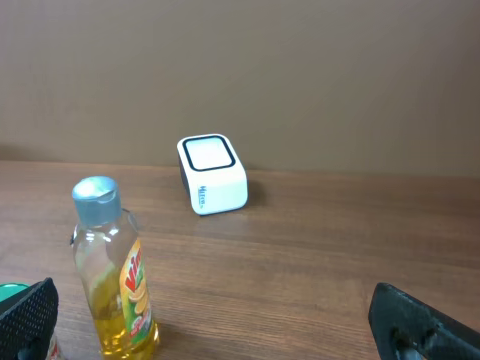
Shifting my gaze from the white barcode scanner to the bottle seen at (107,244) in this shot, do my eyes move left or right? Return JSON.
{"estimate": "left"}
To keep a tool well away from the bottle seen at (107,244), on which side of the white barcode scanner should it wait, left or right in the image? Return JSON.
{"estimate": "right"}
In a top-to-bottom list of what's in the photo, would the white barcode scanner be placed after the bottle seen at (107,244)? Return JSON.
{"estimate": "no"}
